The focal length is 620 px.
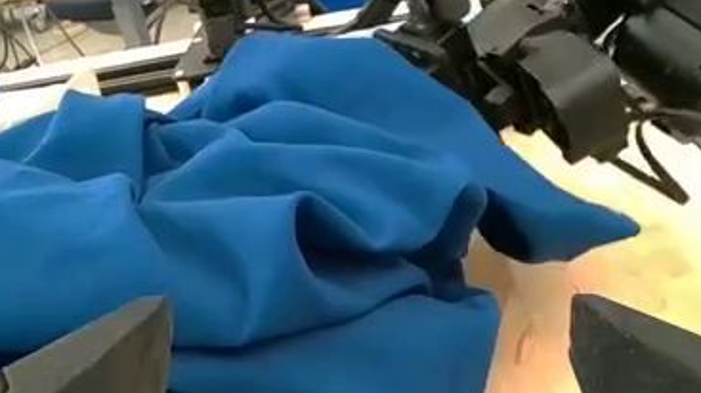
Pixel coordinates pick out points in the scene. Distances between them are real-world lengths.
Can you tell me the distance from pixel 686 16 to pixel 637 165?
5.35 inches

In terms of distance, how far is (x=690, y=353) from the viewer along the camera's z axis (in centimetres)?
8.2

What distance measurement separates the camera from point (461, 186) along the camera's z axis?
0.221m

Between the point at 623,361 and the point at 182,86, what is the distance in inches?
24.12

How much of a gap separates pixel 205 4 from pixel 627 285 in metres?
0.483

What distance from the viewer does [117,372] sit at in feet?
0.264

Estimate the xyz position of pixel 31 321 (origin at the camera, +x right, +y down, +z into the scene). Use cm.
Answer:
(-8.2, 3.2, 15.3)

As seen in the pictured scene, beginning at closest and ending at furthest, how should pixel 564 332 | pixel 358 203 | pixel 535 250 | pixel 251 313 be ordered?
1. pixel 251 313
2. pixel 358 203
3. pixel 535 250
4. pixel 564 332

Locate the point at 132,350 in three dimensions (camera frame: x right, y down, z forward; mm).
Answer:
(-31, 22, 85)

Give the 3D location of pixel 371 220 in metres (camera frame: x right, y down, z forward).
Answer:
(0.007, 0.008, 0.208)

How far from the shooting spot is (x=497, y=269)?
0.353 metres

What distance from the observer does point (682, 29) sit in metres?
0.305

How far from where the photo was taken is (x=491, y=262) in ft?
1.174

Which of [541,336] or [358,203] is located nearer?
[358,203]

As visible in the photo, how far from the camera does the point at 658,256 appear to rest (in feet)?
1.131

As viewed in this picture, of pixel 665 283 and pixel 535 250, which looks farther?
pixel 665 283

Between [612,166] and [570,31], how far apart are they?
0.148 m

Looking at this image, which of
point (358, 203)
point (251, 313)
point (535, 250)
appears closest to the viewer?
point (251, 313)

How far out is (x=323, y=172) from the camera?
0.696 feet

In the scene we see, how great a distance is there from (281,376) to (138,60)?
0.631 meters

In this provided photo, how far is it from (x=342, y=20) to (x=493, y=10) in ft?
1.487

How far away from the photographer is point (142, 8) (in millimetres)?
2050
